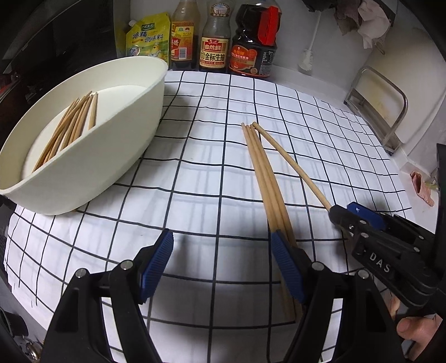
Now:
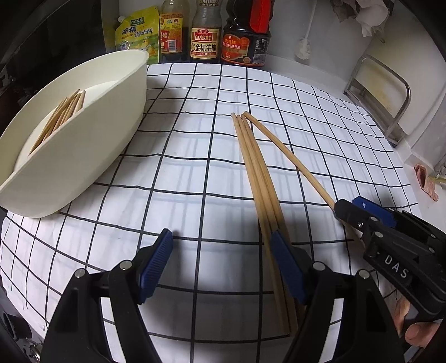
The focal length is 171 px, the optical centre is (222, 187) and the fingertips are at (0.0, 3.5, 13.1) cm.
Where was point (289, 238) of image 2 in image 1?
[293, 236]
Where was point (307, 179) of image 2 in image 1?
[308, 185]
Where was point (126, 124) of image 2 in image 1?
[146, 131]
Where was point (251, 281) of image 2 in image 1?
[261, 272]
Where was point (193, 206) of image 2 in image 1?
[211, 207]
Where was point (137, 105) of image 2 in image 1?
[157, 112]
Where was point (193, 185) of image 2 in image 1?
[210, 188]
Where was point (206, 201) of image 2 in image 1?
[222, 202]
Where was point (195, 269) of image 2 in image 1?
[214, 262]
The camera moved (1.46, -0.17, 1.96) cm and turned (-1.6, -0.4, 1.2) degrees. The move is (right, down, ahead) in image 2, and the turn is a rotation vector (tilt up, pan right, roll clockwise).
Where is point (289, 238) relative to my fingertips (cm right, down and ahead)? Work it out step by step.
In image 1: (293, 236)
Lens distortion: small
Without the rotation = (293, 236) rotated by (1.6, 0.4, -1.2) degrees = (295, 230)
Parallax in y = 230 − 238 = -8 px, too small to triangulate
Estimated depth ≈ 13.0 cm
Right of the camera ≈ 5.5 cm
Down from the camera ≈ 4.2 cm
Offset = (right, down, depth) − fingertips = (5.5, 4.2, 13.0) − (0.0, 3.5, 13.1) = (5.5, 0.7, -0.1) cm
Between the fingers? no
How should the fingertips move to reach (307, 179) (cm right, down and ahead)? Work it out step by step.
In image 1: (308, 185)
Lens distortion: small
Without the rotation = (308, 185) rotated by (1.6, 0.4, -1.2) degrees = (309, 178)
Parallax in x = 309 − 307 = 2 px, too small to triangulate
Estimated depth ≈ 16.7 cm
Right of the camera ≈ 9.1 cm
Down from the camera ≈ -0.9 cm
Offset = (right, down, depth) − fingertips = (9.1, -0.9, 16.7) − (0.0, 3.5, 13.1) = (9.1, -4.4, 3.6) cm
Between the fingers? no
